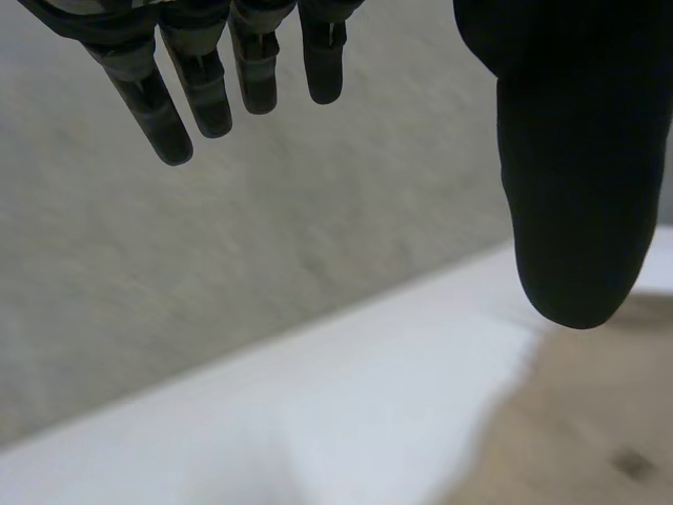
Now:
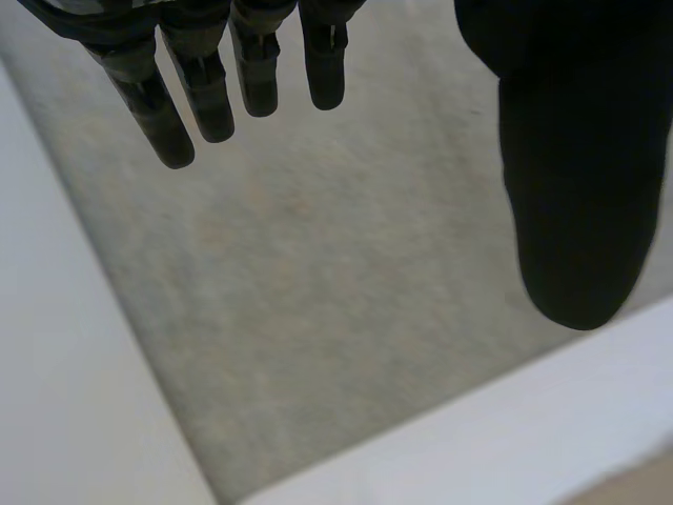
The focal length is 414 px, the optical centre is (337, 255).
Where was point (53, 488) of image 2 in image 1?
out of view
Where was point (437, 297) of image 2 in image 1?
[210, 237]
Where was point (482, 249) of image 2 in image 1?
[260, 195]
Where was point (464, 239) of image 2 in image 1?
[243, 182]
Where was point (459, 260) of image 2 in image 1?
[235, 202]
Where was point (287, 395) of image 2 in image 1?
[21, 331]
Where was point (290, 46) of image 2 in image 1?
out of view
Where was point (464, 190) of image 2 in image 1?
[247, 132]
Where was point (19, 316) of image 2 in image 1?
out of view
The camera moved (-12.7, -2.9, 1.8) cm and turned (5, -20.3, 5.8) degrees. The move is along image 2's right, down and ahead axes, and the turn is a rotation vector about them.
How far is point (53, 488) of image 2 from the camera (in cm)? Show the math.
Match in image 1: out of view, so can't triangulate
Depth by eye ≈ 48.4 cm
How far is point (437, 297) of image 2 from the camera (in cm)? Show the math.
Match in image 1: (210, 237)
Lens distortion: small
Without the rotation = (210, 237) rotated by (-5, 20.3, -5.8) degrees = (361, 279)
Shift in x = 361 - 437 = -76 px
Pixels from centre = 361 - 337 = 24 px
Depth = (focal length · move right - pixels from centre · move ahead) / shift = (414 · (-12.7) - 24 · 1.8) / (-76) = (-5257.8 - 43.2) / (-76) = -5301 / (-76) = 69.8 cm
